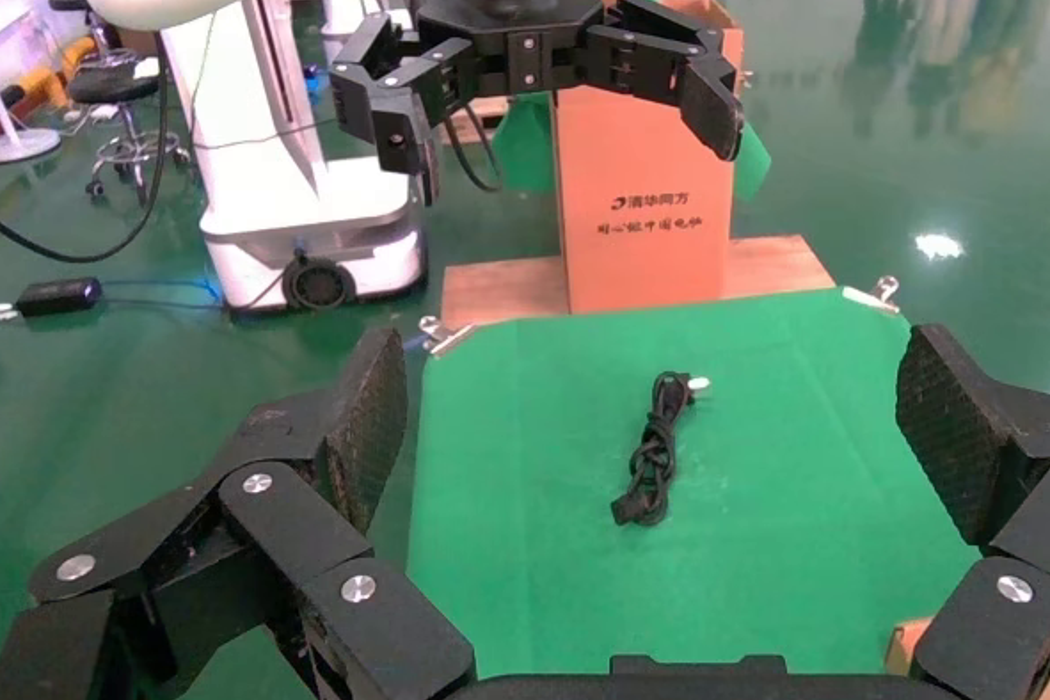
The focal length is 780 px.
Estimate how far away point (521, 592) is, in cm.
64.3
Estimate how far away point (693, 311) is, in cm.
96.8
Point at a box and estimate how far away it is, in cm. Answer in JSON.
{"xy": [642, 180], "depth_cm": 169.8}
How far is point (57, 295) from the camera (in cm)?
221.0
